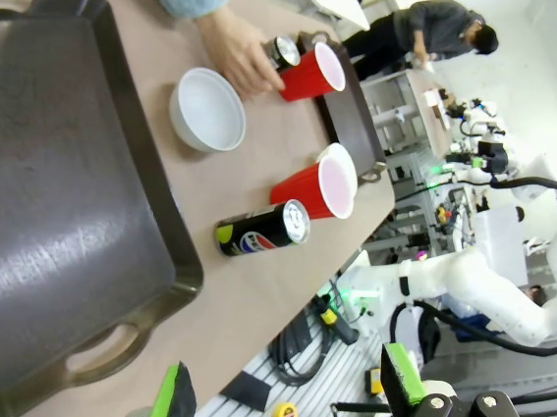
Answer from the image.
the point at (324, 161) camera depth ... 54.9 cm
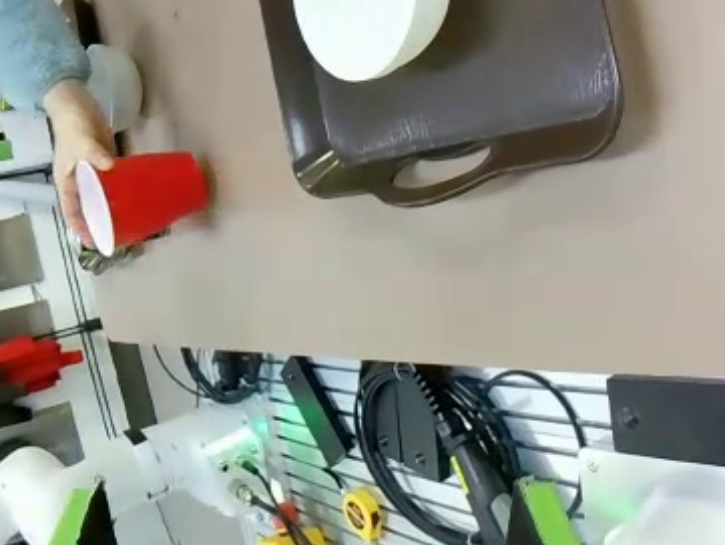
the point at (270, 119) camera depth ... 60.1 cm
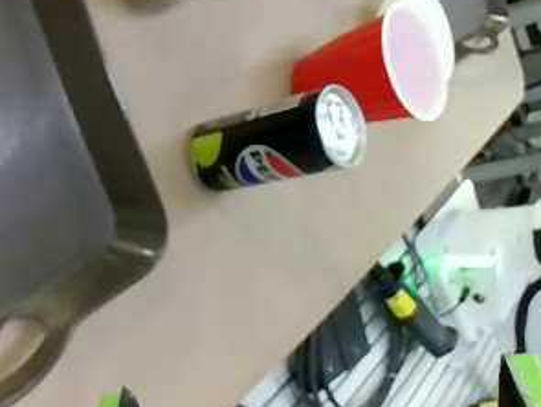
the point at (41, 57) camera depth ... 38.8 cm
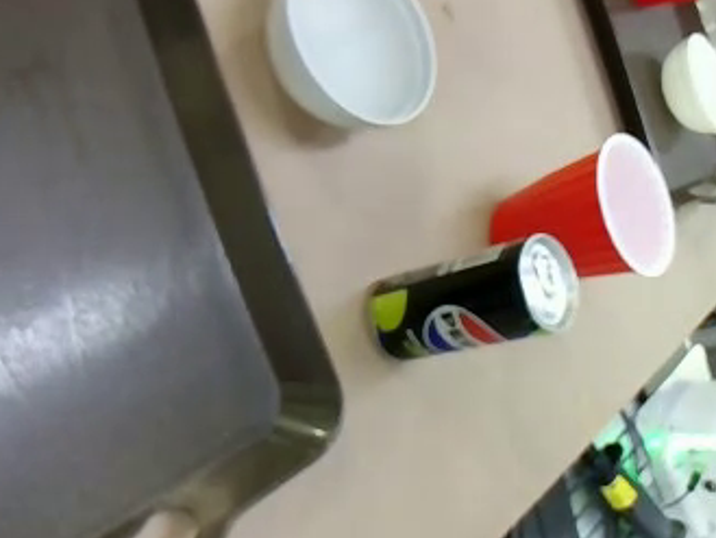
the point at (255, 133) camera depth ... 46.0 cm
